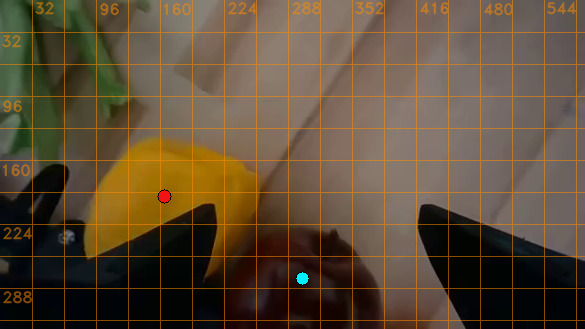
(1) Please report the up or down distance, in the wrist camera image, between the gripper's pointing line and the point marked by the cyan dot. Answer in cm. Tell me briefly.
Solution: A correction of 3.1 cm down.
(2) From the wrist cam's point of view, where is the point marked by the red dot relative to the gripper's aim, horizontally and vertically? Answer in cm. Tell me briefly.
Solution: 6.5 cm to the left and 0.1 cm up should do it.
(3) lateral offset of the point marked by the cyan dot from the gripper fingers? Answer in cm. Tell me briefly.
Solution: Estimate: 0.7 cm to the left.
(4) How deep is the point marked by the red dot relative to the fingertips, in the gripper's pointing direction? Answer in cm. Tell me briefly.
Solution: Looks like 1.6 cm.
